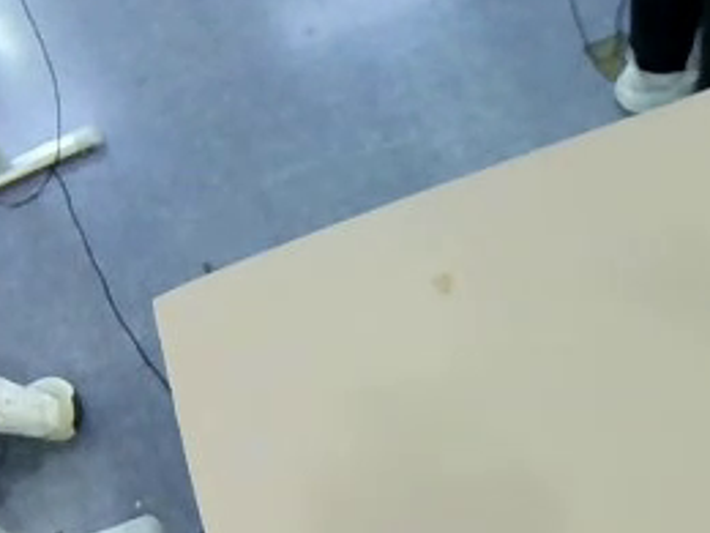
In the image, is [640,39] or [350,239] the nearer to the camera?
[350,239]

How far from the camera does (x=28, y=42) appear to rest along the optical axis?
260.0 centimetres

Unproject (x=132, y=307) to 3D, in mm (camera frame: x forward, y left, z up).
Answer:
(2038, 465, -81)

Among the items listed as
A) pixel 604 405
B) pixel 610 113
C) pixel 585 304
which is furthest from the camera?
pixel 610 113

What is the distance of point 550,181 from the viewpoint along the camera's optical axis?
0.893 metres

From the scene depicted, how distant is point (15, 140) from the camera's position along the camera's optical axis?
2.398 metres

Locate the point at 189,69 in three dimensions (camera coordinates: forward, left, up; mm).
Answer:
(2379, 410, 476)

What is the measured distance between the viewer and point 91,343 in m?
2.021

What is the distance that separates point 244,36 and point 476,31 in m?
0.574

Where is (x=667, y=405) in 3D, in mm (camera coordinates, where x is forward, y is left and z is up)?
(754, -246, -110)

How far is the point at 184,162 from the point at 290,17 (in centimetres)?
46.9

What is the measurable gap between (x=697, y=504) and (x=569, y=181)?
0.323 meters

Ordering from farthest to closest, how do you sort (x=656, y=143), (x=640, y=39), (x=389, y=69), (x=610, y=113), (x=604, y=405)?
(x=389, y=69)
(x=610, y=113)
(x=640, y=39)
(x=656, y=143)
(x=604, y=405)

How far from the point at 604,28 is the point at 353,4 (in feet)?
2.014

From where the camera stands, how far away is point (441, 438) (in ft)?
2.575

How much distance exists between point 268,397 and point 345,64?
1.540m

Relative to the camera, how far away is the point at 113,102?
238.5cm

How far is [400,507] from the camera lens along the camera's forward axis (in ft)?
2.498

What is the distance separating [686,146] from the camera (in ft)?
2.891

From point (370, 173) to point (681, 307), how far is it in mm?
1323

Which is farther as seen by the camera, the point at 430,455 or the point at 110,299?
the point at 110,299

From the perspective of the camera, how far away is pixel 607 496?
0.727 m

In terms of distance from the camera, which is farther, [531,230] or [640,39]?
[640,39]
